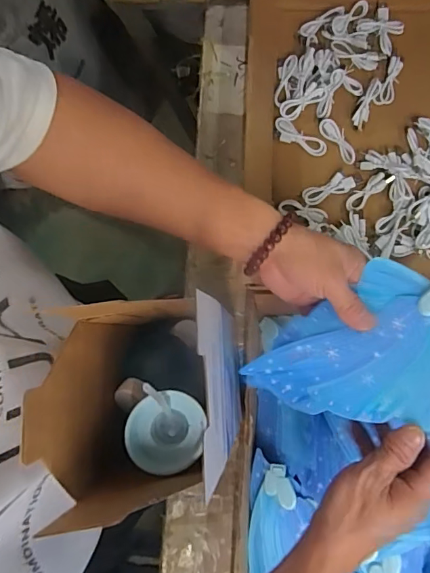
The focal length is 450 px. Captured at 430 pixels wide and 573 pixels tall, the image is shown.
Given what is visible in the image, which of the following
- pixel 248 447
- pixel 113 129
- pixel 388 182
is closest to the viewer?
pixel 113 129

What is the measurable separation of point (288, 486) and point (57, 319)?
282 mm

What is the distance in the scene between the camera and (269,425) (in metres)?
0.503

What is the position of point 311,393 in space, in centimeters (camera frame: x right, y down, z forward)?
(8.0, 8.4, 36.0)

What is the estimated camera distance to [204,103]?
1.920 feet

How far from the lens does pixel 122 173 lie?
343 millimetres

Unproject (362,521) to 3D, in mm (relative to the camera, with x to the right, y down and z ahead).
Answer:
(105, 160, 312)

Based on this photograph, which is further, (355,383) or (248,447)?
(248,447)

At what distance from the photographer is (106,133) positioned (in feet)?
1.088

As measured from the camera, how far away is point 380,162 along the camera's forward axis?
51.6 cm

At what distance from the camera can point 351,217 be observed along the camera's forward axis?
523 mm

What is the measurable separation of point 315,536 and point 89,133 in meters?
0.321

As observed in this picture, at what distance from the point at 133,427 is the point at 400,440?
0.191 metres

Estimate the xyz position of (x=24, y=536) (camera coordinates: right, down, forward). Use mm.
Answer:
(-104, 141, 295)

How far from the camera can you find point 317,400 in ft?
1.172

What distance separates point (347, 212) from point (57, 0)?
0.917 m

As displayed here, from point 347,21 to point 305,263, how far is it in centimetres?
38.9

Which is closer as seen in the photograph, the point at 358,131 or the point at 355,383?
the point at 355,383

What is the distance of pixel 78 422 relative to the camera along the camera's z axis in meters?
0.299

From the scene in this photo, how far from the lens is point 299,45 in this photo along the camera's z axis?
0.570 meters

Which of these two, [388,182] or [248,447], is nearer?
[248,447]

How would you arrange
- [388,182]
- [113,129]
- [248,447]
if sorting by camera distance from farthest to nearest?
[388,182] → [248,447] → [113,129]

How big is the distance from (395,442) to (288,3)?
54.5cm
